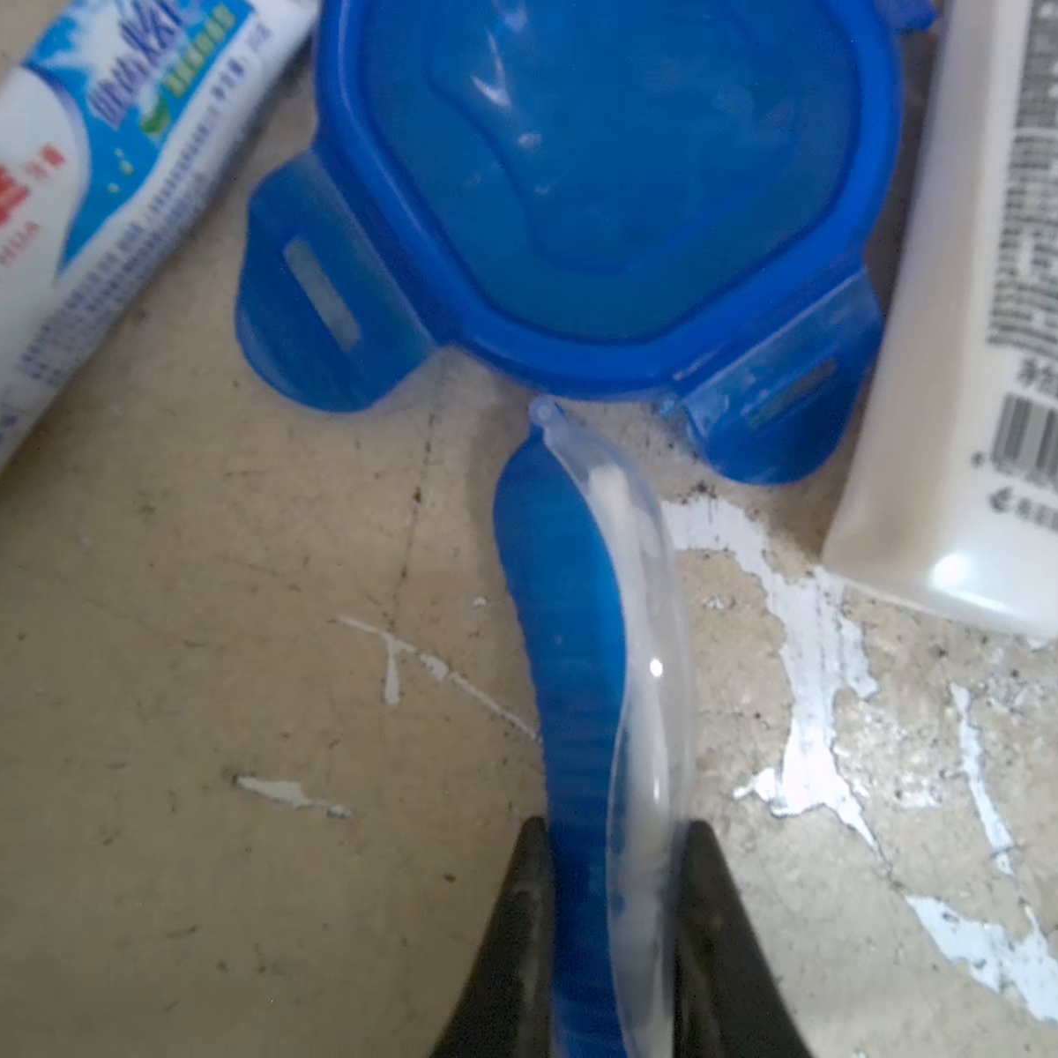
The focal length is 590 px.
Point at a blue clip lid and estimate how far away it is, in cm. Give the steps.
Pixel: (585, 189)
Opposite edges: (306, 155), (862, 244)
Size in the image = √((862 − 306)² + (244 − 155)²) = 563 px
Real size ≈ 8.2 cm
Distance from the camera = focal length × real size ÷ size in the image = 590 × 8.2 ÷ 563 = 8.6 cm
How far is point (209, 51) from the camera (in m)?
0.08
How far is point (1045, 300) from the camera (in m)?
0.08
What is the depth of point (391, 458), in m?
0.10
